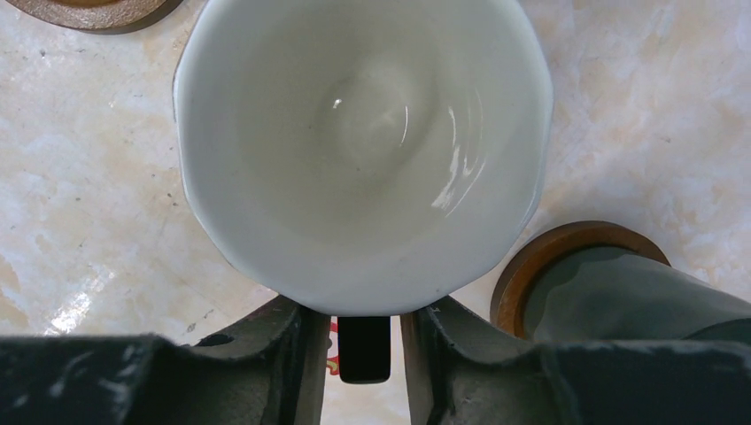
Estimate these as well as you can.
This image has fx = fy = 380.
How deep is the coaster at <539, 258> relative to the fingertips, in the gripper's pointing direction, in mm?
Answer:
40 millimetres
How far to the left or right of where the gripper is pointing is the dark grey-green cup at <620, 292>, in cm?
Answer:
right: 11.2 centimetres
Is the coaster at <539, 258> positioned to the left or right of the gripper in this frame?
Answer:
right
